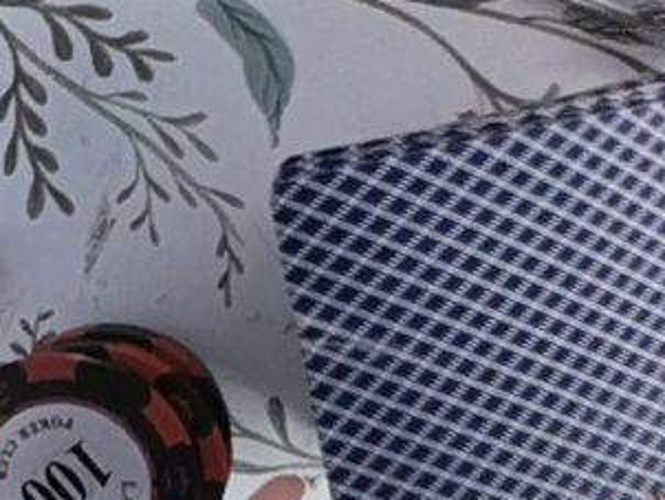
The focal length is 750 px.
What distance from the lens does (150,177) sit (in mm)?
122

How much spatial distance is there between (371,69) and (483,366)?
5.3cm

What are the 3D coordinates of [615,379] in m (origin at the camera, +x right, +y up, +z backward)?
(0.045, -0.020, -0.111)

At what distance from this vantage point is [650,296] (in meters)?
0.11

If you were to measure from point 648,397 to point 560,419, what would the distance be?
1.6cm

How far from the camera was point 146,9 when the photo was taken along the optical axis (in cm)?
12.0

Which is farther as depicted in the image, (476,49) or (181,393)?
(476,49)

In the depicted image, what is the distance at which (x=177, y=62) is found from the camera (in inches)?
4.78

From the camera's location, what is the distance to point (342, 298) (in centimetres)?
10.3

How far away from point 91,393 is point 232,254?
36 mm

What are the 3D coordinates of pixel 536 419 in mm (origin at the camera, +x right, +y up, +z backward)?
(31, -25, -109)

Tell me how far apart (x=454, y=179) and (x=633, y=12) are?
5.2 cm

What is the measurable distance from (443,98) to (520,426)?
0.06 meters

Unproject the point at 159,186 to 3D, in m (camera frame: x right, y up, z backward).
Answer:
(-0.029, 0.011, -0.123)

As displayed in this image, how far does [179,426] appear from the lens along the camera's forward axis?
104 millimetres

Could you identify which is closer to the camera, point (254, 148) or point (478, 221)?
point (478, 221)

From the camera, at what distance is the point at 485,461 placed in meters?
0.11

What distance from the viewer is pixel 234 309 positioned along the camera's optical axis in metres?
0.13

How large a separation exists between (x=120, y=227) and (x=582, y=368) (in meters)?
0.08

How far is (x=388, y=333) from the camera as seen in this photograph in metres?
0.10
